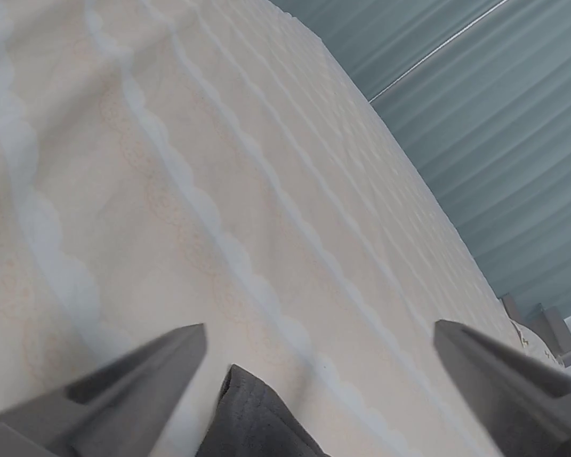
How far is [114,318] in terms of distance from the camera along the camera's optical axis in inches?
3.57

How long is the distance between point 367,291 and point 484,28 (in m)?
1.374

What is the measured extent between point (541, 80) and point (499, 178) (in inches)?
20.10

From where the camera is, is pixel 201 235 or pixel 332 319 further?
pixel 332 319

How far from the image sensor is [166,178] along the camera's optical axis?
13.6 cm

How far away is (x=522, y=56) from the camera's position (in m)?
0.808

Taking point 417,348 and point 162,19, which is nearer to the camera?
point 162,19

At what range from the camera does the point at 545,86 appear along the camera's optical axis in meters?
0.809

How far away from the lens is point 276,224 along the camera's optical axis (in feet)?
0.614

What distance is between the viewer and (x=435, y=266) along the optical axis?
0.439m

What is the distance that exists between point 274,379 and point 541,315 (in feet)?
6.141

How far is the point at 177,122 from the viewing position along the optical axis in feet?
0.525

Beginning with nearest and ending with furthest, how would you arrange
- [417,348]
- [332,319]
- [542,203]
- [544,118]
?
[332,319] → [417,348] → [544,118] → [542,203]

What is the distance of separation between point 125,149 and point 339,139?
319 mm

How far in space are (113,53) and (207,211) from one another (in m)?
0.118

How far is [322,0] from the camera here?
110.2 centimetres

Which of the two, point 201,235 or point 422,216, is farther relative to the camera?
point 422,216

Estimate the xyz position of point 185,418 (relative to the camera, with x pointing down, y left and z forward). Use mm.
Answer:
(70, 37, 90)

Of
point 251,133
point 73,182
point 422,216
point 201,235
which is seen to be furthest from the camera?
point 422,216

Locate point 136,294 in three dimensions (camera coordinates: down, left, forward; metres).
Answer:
(0.026, 0.057, 0.101)

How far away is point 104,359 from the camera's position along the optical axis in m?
0.081

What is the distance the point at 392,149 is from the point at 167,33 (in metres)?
0.686

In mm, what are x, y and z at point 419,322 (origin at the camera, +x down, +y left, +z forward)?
(106, -144, 277)
